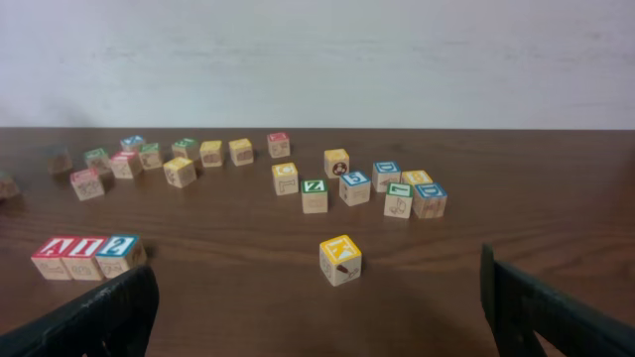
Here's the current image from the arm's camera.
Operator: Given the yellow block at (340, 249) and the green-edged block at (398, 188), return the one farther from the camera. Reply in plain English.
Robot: Farther: the green-edged block
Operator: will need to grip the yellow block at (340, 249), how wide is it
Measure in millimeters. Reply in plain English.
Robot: It measures about 29 millimeters.
